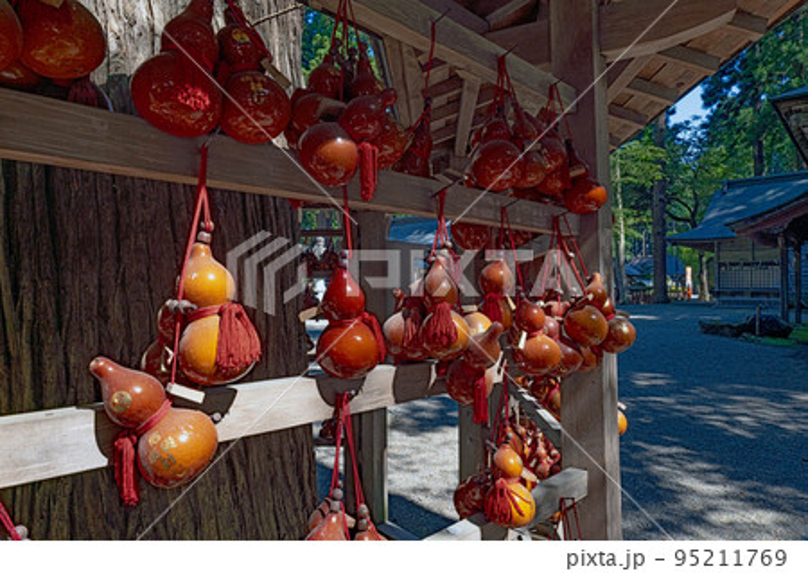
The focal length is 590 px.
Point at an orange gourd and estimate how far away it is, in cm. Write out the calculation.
Pixel: (166, 433)
Endpoints: (96, 360), (198, 475)
Size in pixels = √((198 - 96)² + (475 - 360)²) = 154 px
Actual size ≈ 14.3 cm
Distance = focal length · actual size / size in pixels = 590 · 14.3 / 154 = 54.8 cm
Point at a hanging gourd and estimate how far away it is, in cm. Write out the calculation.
Pixel: (203, 315)
Endpoints: (203, 146), (203, 385)
Size in pixels = 385 - 146 = 239 px
Actual size ≈ 23.2 cm
Distance = focal length · actual size / size in pixels = 590 · 23.2 / 239 = 57.3 cm
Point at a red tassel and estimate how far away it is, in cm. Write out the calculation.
Pixel: (126, 467)
Endpoints: (124, 431), (130, 505)
Size in pixels = √((130 - 124)² + (505 - 431)²) = 74 px
Actual size ≈ 6.9 cm
Distance = focal length · actual size / size in pixels = 590 · 6.9 / 74 = 55.0 cm
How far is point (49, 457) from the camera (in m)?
0.552
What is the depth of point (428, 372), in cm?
84.9
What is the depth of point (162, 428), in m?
0.554
